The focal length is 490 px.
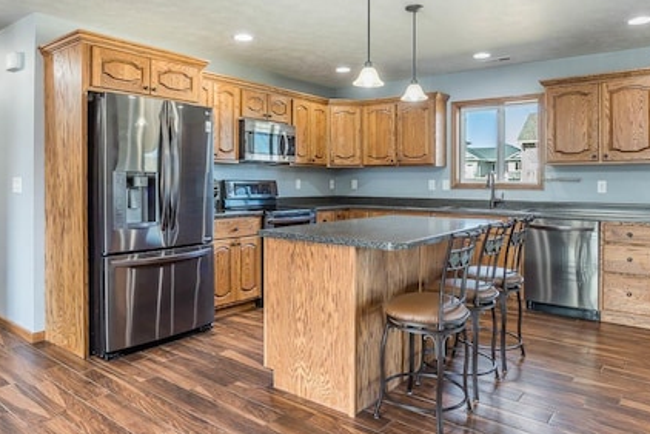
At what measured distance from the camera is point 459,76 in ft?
18.9

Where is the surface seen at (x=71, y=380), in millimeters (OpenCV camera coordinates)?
(-1566, 1002, 3043)

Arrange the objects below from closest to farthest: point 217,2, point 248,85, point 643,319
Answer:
1. point 217,2
2. point 643,319
3. point 248,85

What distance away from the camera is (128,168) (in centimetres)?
339

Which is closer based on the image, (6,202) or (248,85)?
(6,202)

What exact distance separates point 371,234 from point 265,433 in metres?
1.11

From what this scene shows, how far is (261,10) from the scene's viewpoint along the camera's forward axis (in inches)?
140

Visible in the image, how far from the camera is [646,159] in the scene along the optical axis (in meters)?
4.43

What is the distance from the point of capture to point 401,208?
5666 mm

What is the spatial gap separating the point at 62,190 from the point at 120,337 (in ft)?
3.79

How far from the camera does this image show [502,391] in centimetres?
293

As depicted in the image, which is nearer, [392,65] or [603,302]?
[603,302]

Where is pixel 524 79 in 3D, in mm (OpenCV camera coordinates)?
(2201, -1536, 5341)

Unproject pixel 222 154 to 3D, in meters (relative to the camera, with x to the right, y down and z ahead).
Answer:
(-1.02, -0.63, 4.78)

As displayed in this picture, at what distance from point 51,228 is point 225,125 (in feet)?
6.12

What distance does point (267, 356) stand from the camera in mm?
2960

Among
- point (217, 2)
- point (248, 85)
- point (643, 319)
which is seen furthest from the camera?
point (248, 85)

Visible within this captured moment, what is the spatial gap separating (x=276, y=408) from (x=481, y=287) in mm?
1362

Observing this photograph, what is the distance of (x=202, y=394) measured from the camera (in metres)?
2.87

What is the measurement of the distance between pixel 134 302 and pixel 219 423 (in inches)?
52.3

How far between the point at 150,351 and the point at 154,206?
1049 millimetres

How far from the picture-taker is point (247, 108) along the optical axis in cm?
501

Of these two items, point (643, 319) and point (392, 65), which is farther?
point (392, 65)
